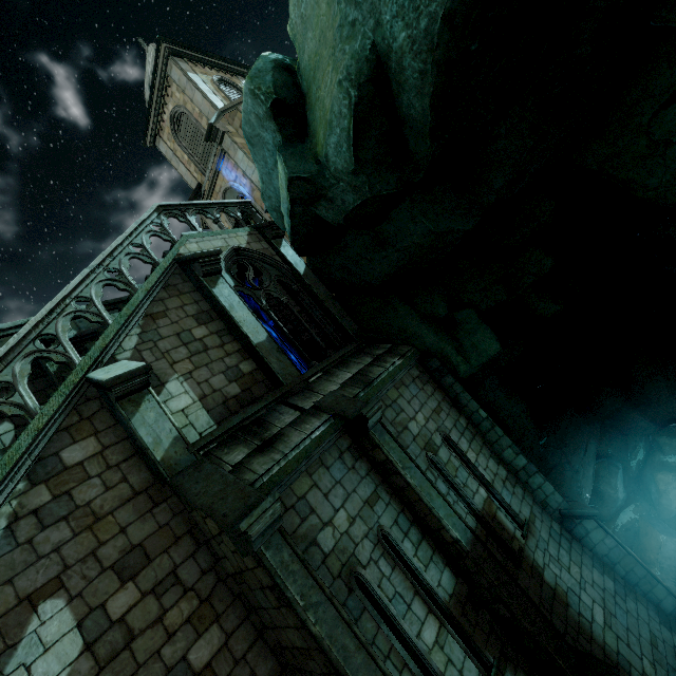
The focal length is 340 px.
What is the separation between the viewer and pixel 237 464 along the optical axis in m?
5.99

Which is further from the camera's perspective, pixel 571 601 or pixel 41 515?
pixel 571 601

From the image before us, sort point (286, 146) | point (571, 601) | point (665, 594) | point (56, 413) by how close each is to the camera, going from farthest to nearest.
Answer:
point (665, 594) → point (571, 601) → point (286, 146) → point (56, 413)

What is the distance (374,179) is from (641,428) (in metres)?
17.0

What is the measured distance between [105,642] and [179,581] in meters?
1.04

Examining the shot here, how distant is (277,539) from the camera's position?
4980 mm

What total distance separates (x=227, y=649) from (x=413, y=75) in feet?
29.2

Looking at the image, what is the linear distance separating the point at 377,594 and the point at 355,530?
39.8 inches

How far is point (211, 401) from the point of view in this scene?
7332 mm

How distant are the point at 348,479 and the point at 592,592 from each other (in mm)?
7140

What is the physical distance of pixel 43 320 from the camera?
6.40 meters

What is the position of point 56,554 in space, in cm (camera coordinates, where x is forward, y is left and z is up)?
(483, 402, -309)

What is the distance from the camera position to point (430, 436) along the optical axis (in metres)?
8.77

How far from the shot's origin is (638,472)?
1482cm

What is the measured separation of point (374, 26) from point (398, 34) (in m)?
0.44

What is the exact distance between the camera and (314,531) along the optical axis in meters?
5.86

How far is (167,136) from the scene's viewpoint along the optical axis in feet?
64.7

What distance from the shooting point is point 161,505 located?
580cm

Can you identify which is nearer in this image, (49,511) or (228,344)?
(49,511)

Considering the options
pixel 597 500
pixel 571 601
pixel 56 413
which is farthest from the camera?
pixel 597 500

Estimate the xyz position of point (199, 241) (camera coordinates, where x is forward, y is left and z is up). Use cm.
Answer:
(972, 399, 278)

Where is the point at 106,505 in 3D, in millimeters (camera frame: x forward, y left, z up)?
(5422, 3719, -2686)

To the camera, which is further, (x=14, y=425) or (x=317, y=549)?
(x=14, y=425)
